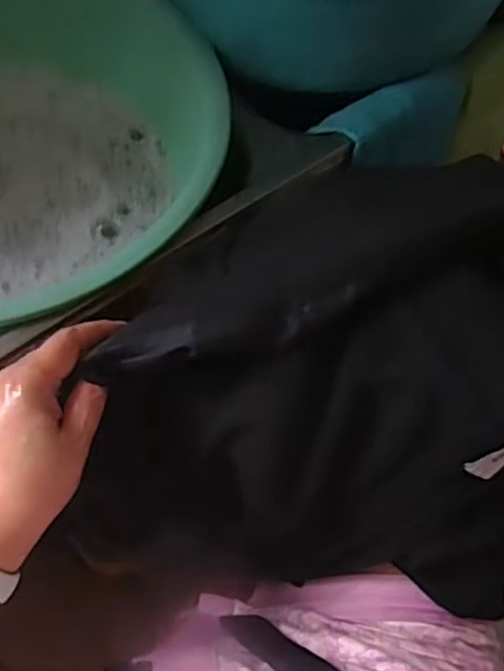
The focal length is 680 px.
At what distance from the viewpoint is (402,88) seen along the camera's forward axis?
2.011 ft

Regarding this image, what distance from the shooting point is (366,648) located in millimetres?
450

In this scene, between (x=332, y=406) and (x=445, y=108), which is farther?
(x=445, y=108)

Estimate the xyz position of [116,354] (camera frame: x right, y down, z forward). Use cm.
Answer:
(-7.9, 1.2, 38.4)

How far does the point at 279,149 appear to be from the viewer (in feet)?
1.996

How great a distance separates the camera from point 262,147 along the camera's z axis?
61.1 centimetres

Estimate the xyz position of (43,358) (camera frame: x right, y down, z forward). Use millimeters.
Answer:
(-117, 13, 371)

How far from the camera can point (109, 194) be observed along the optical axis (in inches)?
25.59

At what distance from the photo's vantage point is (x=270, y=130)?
0.624 metres

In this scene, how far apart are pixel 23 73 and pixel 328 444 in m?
0.533

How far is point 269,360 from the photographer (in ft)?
1.264

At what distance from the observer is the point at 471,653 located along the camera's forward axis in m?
0.486

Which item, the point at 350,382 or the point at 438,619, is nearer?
the point at 350,382

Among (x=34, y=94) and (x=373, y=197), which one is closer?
(x=373, y=197)

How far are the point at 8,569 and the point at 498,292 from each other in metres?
0.301

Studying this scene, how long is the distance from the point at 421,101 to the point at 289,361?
0.337 m

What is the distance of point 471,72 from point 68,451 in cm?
50.4

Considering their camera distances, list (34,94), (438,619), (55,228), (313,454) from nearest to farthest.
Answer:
(313,454) < (438,619) < (55,228) < (34,94)

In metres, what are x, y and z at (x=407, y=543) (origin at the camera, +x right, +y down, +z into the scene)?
(0.099, 0.136, 0.435)

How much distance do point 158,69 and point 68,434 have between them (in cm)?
47.3

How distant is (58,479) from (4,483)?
31 millimetres

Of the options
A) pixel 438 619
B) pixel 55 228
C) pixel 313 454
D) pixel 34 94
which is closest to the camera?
pixel 313 454

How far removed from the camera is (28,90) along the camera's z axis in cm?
70.6
